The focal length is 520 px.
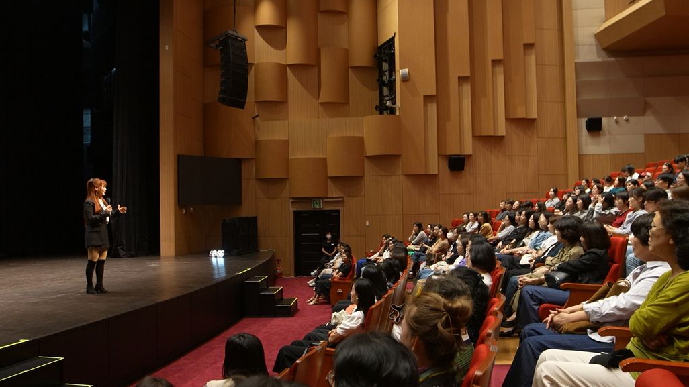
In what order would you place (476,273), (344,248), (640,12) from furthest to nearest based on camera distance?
(640,12), (344,248), (476,273)

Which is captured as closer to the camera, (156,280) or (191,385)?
(191,385)

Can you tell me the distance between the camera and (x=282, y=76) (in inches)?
435

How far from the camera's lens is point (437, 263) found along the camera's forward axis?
19.4ft

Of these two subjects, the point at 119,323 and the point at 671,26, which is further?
the point at 671,26

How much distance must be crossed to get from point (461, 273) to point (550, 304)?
0.65m

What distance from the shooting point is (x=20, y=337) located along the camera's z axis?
124 inches

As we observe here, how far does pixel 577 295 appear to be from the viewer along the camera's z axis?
3.09 metres

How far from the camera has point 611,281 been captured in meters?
3.01

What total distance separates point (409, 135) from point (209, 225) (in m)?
4.48

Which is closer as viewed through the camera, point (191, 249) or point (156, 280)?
point (156, 280)

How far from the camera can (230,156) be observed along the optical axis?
1071 centimetres

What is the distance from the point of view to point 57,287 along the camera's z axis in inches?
211

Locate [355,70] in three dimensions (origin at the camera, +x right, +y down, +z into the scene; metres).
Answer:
(0.24, -2.66, 11.30)

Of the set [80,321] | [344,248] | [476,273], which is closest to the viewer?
[476,273]

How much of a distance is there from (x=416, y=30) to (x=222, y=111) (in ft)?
13.8

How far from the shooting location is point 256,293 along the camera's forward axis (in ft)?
21.2

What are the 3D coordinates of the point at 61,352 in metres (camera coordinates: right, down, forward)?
(-1.75, 0.99, 3.28)

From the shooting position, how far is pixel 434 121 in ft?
34.0

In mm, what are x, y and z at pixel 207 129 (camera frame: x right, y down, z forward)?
(-2797, -1307, 10780)

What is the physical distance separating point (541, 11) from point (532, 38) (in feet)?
2.34

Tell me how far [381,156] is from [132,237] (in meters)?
5.01

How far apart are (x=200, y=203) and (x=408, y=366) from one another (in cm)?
936
